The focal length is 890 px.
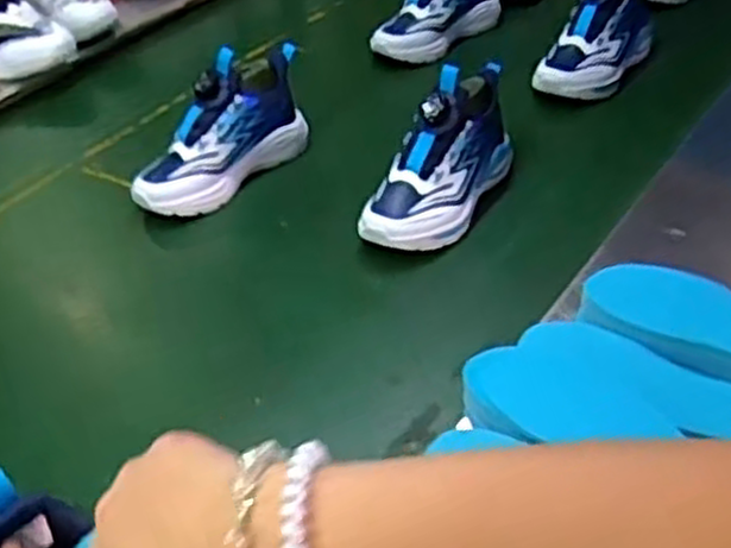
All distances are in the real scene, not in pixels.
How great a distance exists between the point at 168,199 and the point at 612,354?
0.507 m

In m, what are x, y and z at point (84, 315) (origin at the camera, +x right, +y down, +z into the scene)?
(-0.266, 0.040, 0.855)

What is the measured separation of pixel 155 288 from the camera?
87.6cm

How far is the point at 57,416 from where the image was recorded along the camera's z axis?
29.82 inches

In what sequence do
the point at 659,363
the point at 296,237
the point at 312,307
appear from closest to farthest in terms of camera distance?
1. the point at 659,363
2. the point at 312,307
3. the point at 296,237

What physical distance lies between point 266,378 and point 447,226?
0.242m

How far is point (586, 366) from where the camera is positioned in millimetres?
614

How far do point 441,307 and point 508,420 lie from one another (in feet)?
0.918

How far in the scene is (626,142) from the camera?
97.8 cm

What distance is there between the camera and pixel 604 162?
0.947 m

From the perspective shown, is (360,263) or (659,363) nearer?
(659,363)

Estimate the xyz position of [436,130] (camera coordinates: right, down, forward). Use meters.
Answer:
(0.069, -0.137, 0.873)

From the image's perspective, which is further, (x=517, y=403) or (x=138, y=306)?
(x=138, y=306)

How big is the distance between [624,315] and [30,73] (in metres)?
0.847

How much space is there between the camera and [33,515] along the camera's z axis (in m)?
0.513

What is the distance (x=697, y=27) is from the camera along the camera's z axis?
45.14 inches

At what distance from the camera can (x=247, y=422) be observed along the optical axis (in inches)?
28.59

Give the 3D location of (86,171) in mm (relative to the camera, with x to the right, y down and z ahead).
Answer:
(-316, -114, 1036)

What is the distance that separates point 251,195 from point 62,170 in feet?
0.766

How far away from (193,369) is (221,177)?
257 millimetres

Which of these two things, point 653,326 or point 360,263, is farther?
point 360,263

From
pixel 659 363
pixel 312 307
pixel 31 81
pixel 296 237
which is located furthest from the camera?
pixel 31 81

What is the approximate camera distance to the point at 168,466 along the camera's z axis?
0.378 meters
